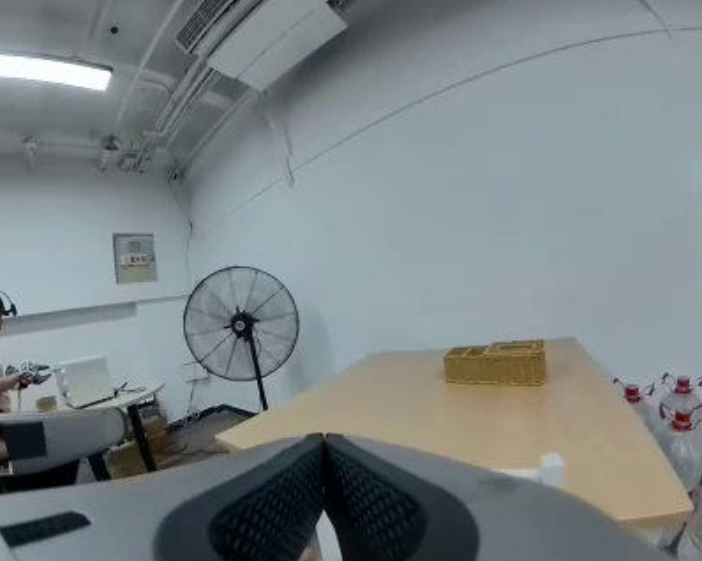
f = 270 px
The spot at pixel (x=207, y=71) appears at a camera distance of 177.8 centimeters.
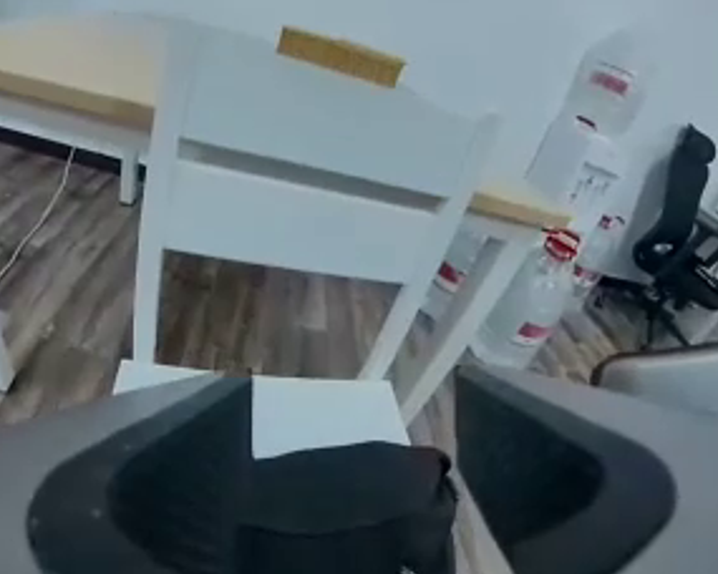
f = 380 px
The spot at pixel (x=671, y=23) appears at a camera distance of 128.2 centimeters.
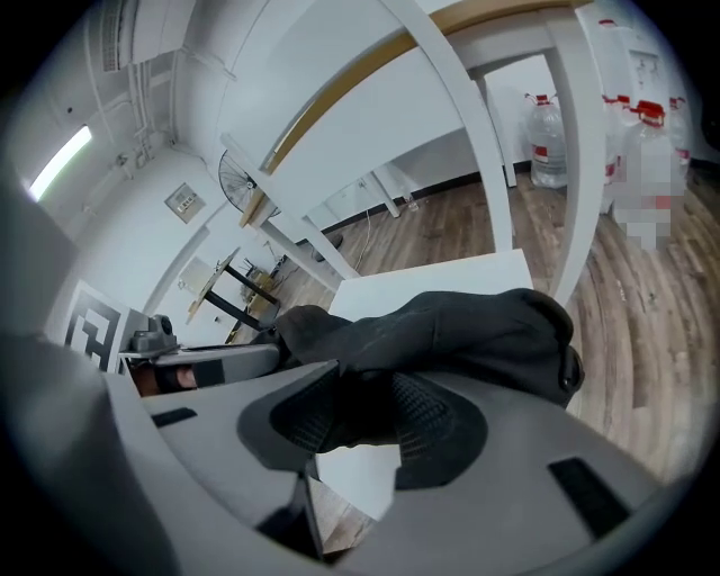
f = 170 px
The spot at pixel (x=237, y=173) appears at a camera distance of 123.7 centimeters.
